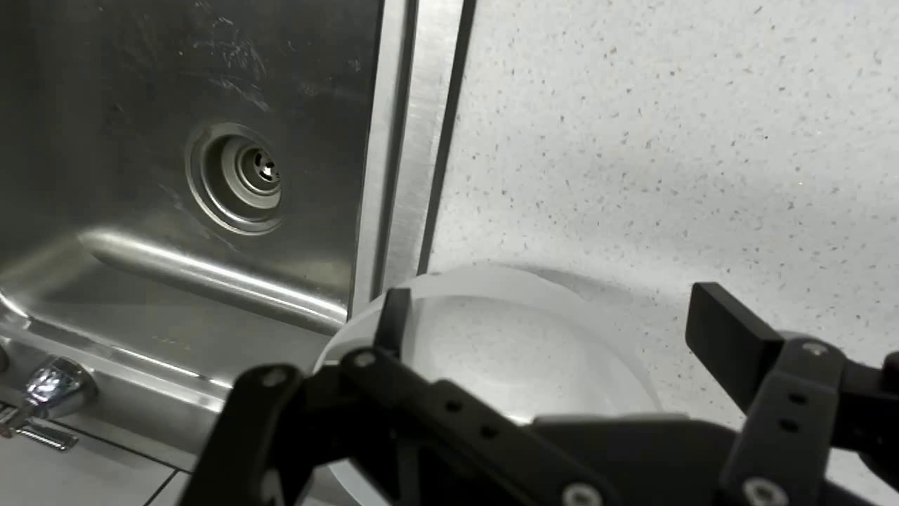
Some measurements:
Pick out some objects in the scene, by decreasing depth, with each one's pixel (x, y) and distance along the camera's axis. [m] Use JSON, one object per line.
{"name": "stainless steel sink", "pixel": [194, 195], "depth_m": 0.528}
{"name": "chrome faucet", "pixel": [60, 386], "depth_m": 0.471}

